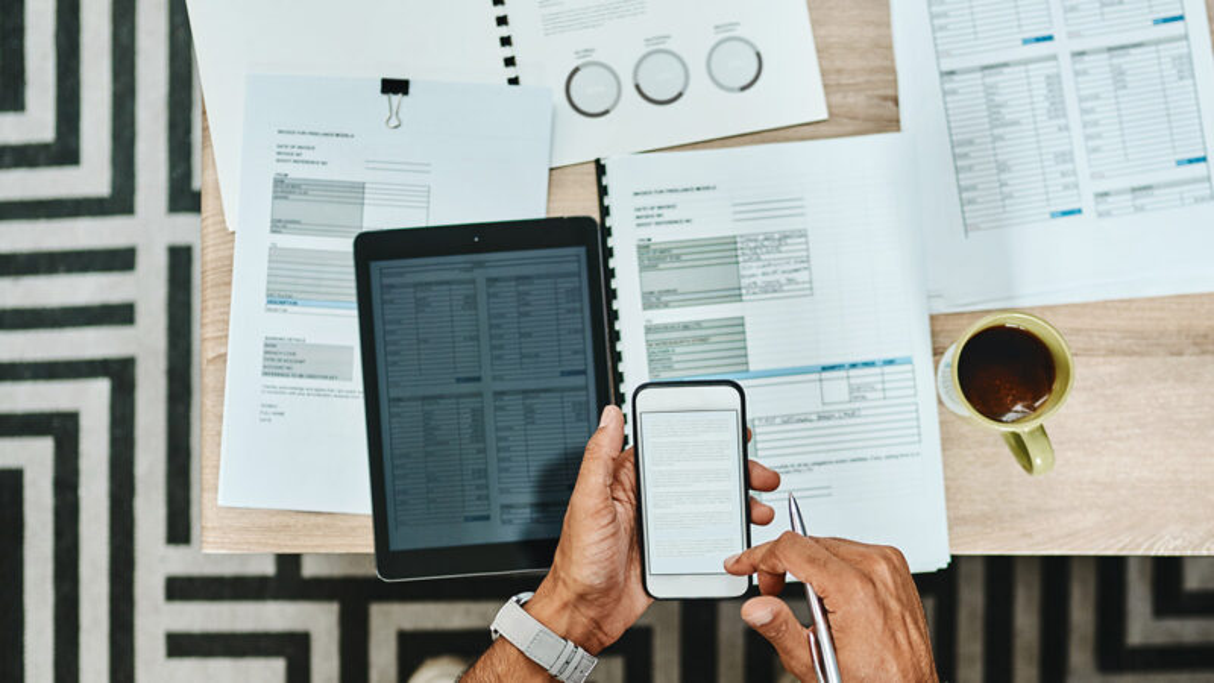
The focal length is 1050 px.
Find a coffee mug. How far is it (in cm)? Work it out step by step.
Pixel: (1009, 381)
Edge pixels: (984, 317), (1046, 471)
Span in pixels = √((1046 − 984)² + (471 − 317)²) = 166 px
Real span ≈ 10.8 cm
Depth = focal length × real span / span in pixels = 1050 × 10.8 / 166 = 68.3 cm
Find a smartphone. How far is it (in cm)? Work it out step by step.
Pixel: (691, 486)
Edge pixels: (689, 381), (694, 597)
Span in pixels = √((694 − 689)² + (597 − 381)²) = 216 px
Real span ≈ 14.2 cm
Depth = focal length × real span / span in pixels = 1050 × 14.2 / 216 = 69.0 cm
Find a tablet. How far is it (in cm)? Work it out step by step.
Pixel: (478, 389)
Edge pixels: (454, 574), (500, 225)
Span in pixels = √((500 − 454)² + (574 − 225)²) = 352 px
Real span ≈ 23.4 cm
Depth = focal length × real span / span in pixels = 1050 × 23.4 / 352 = 69.8 cm
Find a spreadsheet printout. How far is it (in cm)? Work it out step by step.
Pixel: (792, 319)
Edge pixels: (692, 152), (944, 565)
Span in pixels = √((944 − 692)² + (565 − 152)²) = 484 px
Real span ≈ 33.3 cm
Depth = focal length × real span / span in pixels = 1050 × 33.3 / 484 = 72.2 cm
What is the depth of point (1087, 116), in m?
0.72
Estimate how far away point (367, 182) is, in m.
0.72
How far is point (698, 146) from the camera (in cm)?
73.4
